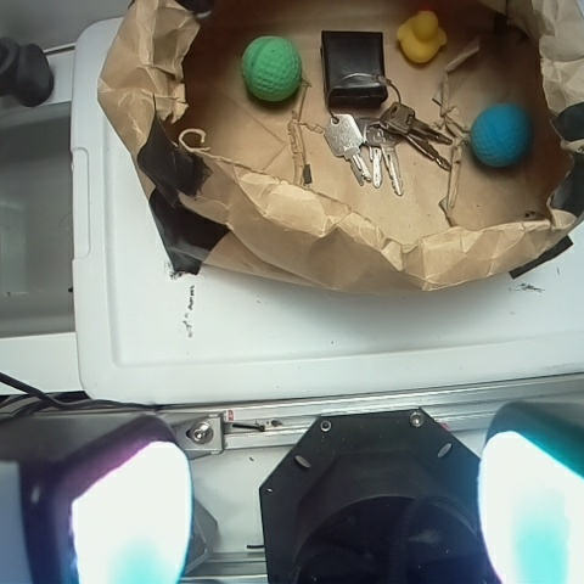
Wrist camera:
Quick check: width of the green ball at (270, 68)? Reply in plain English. The physical width of the green ball at (270, 68) comes out to 4.1 centimeters.
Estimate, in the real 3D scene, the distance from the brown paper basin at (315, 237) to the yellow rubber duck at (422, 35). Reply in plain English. The straight-line distance between the brown paper basin at (315, 237) and the yellow rubber duck at (422, 35) is 19.4 centimeters.
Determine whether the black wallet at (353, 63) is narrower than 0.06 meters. Yes
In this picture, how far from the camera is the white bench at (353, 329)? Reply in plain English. The white bench at (353, 329) sits 28.0 centimeters from the camera.
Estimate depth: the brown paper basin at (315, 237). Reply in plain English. The brown paper basin at (315, 237) appears at a camera distance of 17.6 centimeters.
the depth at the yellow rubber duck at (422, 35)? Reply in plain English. Measured from the camera, the yellow rubber duck at (422, 35) is 26.8 centimeters away.
